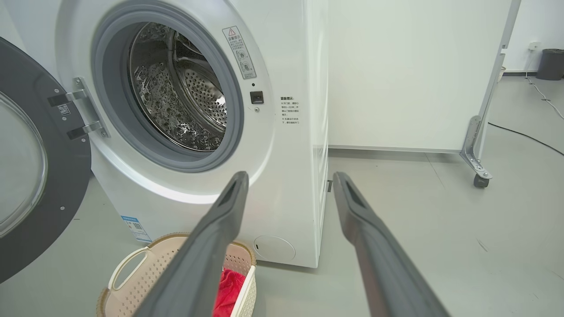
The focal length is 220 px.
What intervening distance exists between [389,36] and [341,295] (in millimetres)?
832

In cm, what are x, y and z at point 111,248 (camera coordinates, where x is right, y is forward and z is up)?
(-57.4, 71.7, -25.8)

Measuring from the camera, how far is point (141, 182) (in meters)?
0.538

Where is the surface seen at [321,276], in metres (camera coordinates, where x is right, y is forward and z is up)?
(0.108, 0.571, -0.277)

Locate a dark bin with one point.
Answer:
[550,64]

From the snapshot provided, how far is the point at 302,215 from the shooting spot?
1.544 feet

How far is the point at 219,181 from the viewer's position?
49.5cm

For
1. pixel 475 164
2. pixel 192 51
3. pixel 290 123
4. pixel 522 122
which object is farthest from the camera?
pixel 522 122

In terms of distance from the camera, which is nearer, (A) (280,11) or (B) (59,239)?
(A) (280,11)

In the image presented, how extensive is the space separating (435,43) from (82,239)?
142.5 centimetres

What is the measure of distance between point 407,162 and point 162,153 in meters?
1.008

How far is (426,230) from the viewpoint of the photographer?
0.666 m

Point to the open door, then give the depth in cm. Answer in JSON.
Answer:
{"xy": [39, 175], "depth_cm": 37.9}

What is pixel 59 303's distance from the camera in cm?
55.4

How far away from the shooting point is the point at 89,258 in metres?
0.684

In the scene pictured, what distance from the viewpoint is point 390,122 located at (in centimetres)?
89.9

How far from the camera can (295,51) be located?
1.006 feet

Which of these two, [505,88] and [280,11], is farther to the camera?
[505,88]

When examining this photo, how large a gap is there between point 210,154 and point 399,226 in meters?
0.616
